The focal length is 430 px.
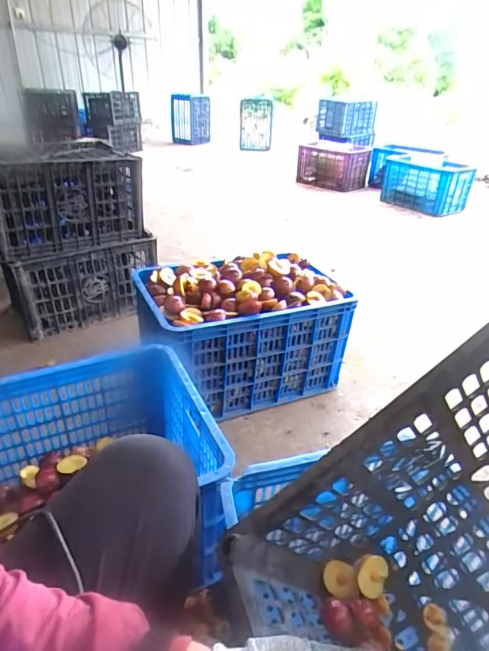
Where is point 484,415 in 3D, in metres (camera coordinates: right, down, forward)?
(0.316, 0.118, 0.568)

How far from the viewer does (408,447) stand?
1.753 feet

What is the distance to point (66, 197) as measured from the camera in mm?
1271

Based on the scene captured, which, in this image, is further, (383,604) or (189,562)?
(383,604)

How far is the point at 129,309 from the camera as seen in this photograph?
155.4 centimetres

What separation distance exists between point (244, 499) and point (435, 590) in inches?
11.37

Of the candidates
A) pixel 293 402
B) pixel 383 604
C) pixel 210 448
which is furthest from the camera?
pixel 293 402

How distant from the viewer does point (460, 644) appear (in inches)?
21.45

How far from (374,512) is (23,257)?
1.30 meters

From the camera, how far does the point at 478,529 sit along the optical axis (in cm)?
60.5

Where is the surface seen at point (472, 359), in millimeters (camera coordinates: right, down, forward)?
(256, 38, 484)

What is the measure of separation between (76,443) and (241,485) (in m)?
0.45

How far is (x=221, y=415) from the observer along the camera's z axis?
110.8 centimetres

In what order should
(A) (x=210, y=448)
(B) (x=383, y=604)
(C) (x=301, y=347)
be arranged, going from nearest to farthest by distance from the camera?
(B) (x=383, y=604) → (A) (x=210, y=448) → (C) (x=301, y=347)

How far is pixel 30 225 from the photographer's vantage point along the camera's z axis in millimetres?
1291

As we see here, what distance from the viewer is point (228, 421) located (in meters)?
1.16

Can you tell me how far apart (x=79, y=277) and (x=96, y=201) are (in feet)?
0.83

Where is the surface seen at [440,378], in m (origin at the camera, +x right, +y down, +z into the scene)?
(0.222, 0.060, 0.489)

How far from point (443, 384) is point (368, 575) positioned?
0.31m

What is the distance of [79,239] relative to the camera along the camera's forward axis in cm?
135.4

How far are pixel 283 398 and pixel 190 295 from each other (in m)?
0.36

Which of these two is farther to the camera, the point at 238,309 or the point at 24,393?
the point at 238,309

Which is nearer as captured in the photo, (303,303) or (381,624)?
(381,624)
